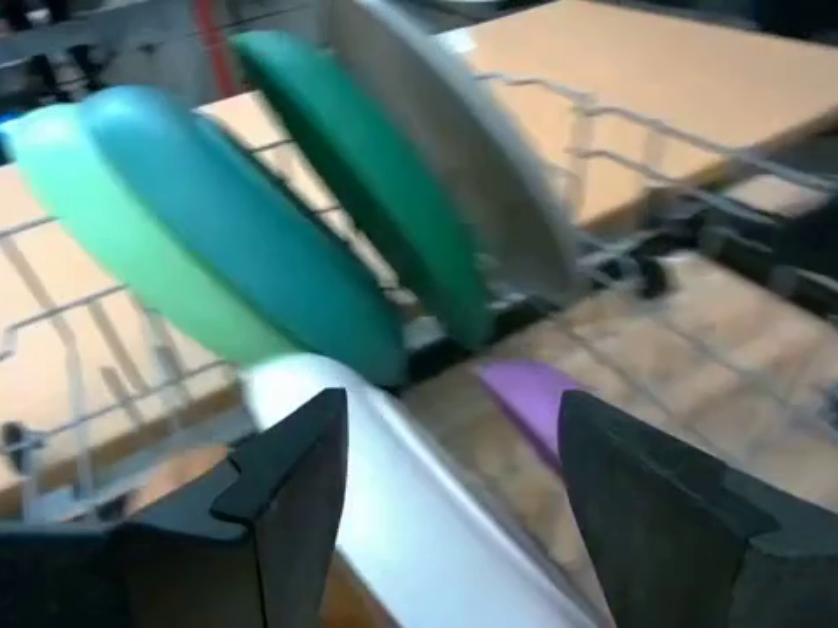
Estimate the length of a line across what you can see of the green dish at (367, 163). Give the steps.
Real span: about 19.9 cm
Opposite edges: (265, 32), (491, 322)
Span in pixels = sqrt((491 - 265)^2 + (322 - 32)^2) = 368 px
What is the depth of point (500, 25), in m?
1.183
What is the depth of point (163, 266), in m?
0.236
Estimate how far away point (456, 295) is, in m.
0.298
